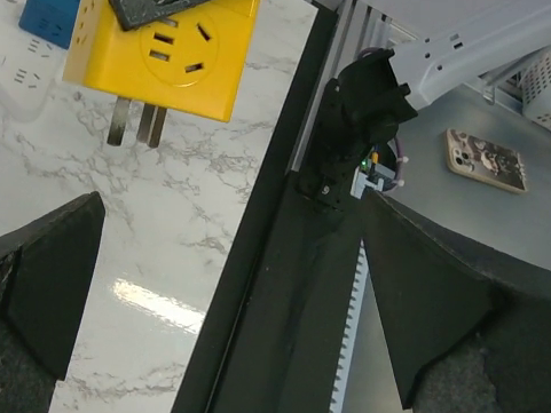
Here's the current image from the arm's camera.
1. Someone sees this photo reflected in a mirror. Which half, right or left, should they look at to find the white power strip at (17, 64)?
right
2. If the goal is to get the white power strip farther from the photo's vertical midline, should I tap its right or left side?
right
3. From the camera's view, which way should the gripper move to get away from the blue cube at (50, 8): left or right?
right
